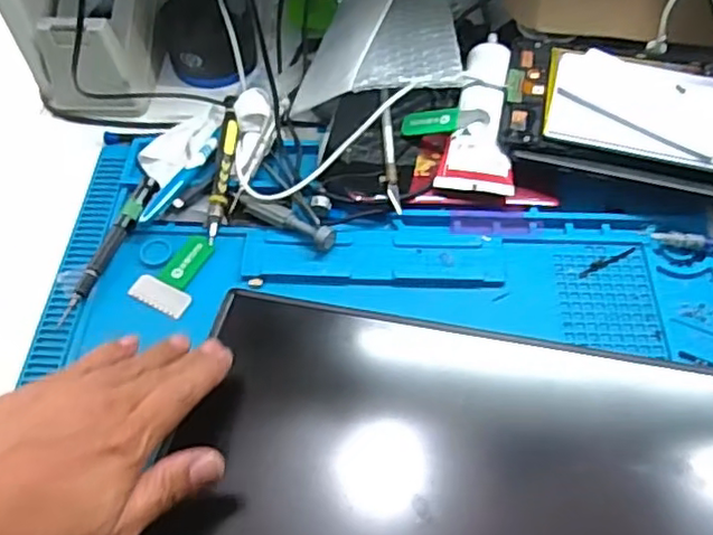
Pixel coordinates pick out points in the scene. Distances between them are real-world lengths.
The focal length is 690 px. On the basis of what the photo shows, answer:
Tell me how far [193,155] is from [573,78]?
0.305 meters

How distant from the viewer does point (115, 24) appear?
57.7 centimetres

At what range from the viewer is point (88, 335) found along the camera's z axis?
1.560 ft

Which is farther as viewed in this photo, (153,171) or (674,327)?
(153,171)

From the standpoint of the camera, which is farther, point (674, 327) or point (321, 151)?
point (321, 151)

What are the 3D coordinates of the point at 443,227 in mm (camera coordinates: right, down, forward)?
(66, -30, 517)

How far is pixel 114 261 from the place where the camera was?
505 mm

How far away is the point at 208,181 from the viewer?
0.542 m

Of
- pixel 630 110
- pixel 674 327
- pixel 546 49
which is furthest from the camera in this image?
pixel 546 49

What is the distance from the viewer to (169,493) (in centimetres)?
36.3

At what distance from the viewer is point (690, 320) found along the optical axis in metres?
0.470

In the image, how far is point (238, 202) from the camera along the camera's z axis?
20.70 inches

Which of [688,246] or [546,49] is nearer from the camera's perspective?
[688,246]

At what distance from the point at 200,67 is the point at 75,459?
382 millimetres

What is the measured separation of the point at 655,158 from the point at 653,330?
0.126 metres

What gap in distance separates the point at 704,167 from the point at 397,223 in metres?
0.220

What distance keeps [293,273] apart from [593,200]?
0.792 ft

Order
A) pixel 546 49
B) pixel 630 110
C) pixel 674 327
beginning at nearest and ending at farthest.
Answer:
pixel 674 327
pixel 630 110
pixel 546 49

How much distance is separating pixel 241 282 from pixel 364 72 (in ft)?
0.608

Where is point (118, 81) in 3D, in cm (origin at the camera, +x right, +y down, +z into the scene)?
(-19.7, -15.4, 56.7)

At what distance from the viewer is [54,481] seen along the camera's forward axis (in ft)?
1.056

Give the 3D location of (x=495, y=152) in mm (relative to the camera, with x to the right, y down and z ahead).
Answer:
(105, -87, 520)

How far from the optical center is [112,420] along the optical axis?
1.156 feet
